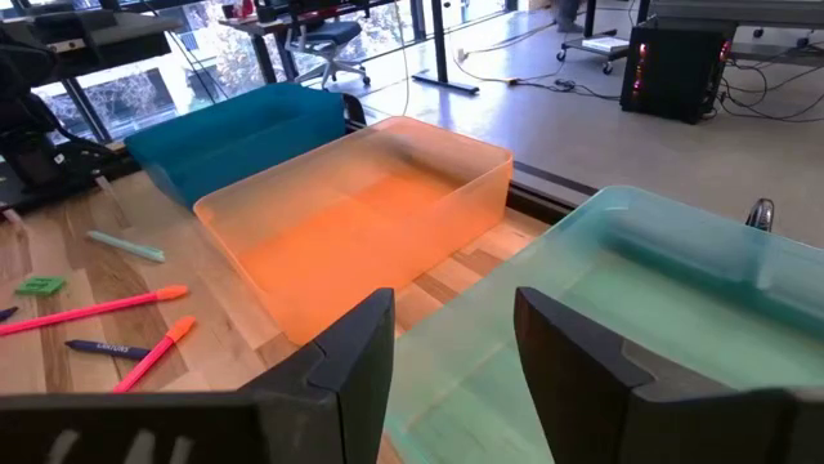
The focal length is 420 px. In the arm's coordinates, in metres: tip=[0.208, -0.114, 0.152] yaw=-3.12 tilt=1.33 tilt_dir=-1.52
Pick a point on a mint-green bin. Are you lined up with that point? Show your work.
Mint-green bin: at (702, 285)
Spot straight below the gripper: below the image
Offset right in the image ≈ 0.183 m
Offset up in the image ≈ 0.155 m
Image right, in the arm's axes = (cos(yaw), sin(yaw)) = (cos(-3.12), sin(-3.12)) = (-1.000, -0.022)
Image up, in the arm's axes = (-sin(yaw), cos(yaw)) = (0.022, -1.000)
Move = offset right * image right + offset up * image up = 0.183 * (-1.000, -0.022) + 0.155 * (0.022, -1.000) = (-0.180, -0.159) m
Goal = tip + move = (0.208, -0.114) + (-0.180, -0.159) = (0.028, -0.273) m
Distance to move = sqrt((-0.180)^2 + (-0.159)^2) = 0.240 m
Lined up (within 0.02 m)? 0.240 >= 0.02, so no
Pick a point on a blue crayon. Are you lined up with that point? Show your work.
Blue crayon: at (116, 349)
Spot straight below the gripper: below the image
Offset right in the image ≈ -0.280 m
Offset up in the image ≈ 0.143 m
Image right, in the arm's axes = (cos(yaw), sin(yaw)) = (cos(-3.12), sin(-3.12)) = (-1.000, -0.022)
Image up, in the arm's axes = (-sin(yaw), cos(yaw)) = (0.022, -1.000)
Move = offset right * image right + offset up * image up = -0.280 * (-1.000, -0.022) + 0.143 * (0.022, -1.000) = (0.283, -0.137) m
Goal = tip + move = (0.208, -0.114) + (0.283, -0.137) = (0.491, -0.251) m
Distance to move = sqrt(0.283^2 + (-0.137)^2) = 0.314 m
Lined up (within 0.02 m)? 0.314 >= 0.02, so no
